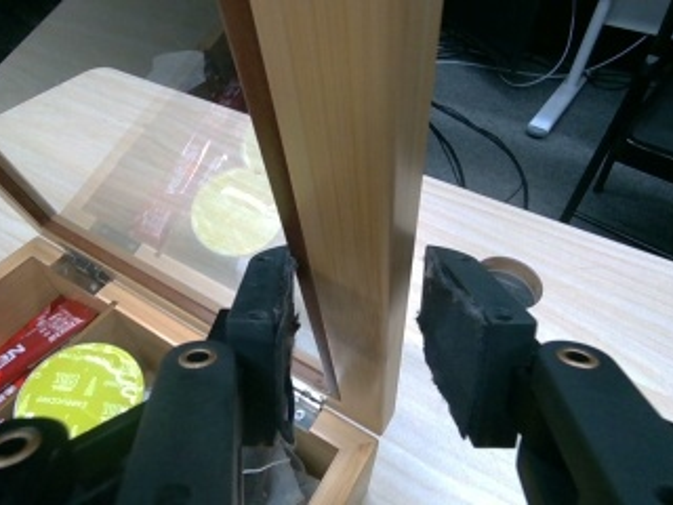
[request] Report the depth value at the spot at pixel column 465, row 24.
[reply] 176.9 cm from the camera.
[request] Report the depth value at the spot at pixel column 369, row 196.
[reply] 7.0 cm from the camera.
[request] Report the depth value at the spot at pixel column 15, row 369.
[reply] 22.7 cm from the camera.
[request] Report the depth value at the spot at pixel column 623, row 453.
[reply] 5.0 cm from the camera.
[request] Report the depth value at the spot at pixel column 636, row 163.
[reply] 88.8 cm from the camera.
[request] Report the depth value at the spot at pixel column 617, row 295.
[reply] 33.7 cm from the camera.
